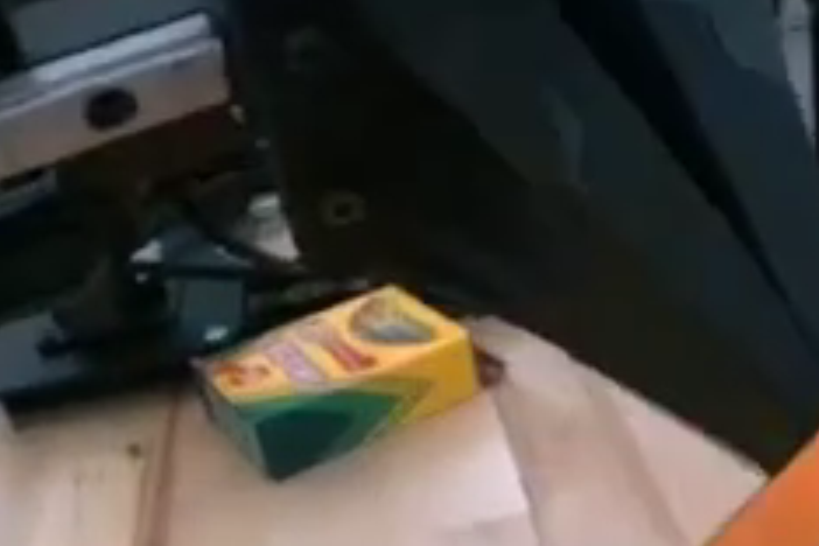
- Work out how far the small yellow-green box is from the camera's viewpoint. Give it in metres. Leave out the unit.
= 0.452
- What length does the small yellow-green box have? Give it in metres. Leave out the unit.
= 0.103
